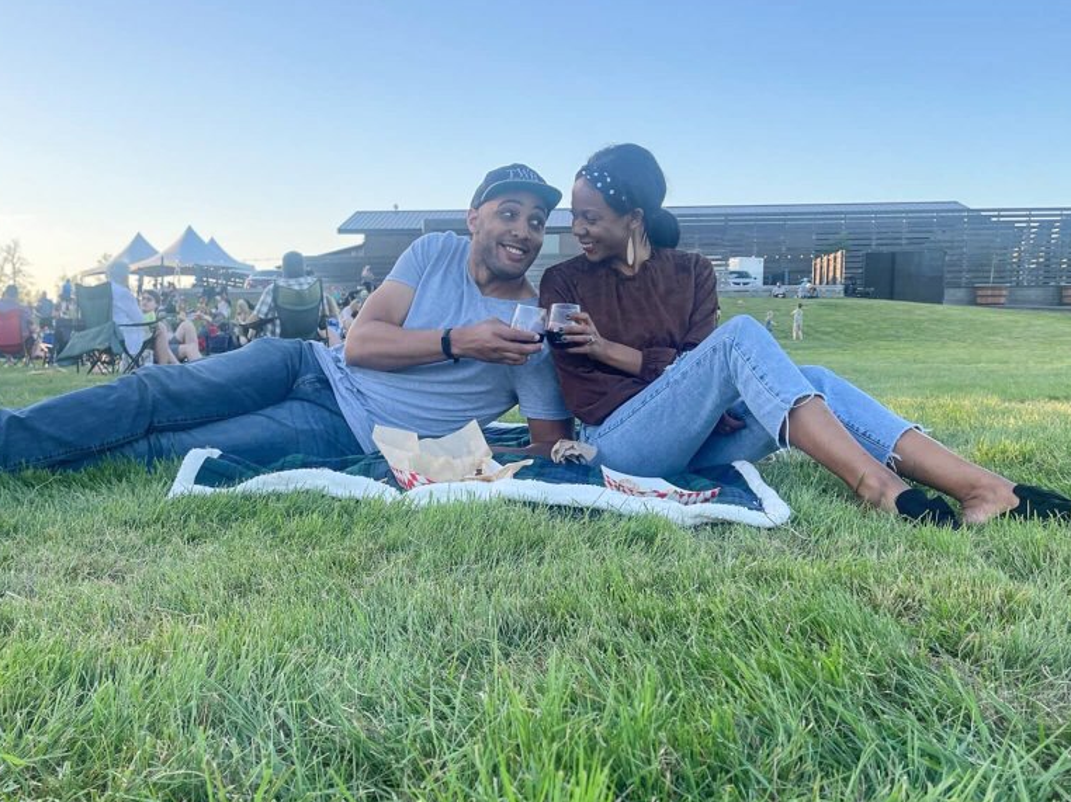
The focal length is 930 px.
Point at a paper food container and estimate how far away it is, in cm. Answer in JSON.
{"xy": [440, 457], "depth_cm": 208.2}
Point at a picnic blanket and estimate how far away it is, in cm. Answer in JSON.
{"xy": [529, 486], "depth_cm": 181.4}
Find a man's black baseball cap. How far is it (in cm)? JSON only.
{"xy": [515, 183], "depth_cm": 209.0}
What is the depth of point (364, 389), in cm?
233.4
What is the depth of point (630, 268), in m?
2.14
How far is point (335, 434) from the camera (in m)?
2.36
